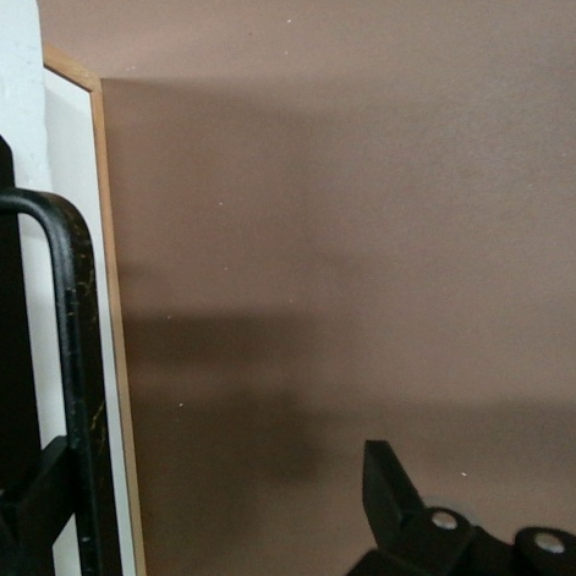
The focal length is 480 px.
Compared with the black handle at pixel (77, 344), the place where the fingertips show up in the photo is lower.
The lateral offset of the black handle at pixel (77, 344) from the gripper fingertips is 38 millimeters to the left.
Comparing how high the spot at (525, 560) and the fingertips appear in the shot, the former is lower.
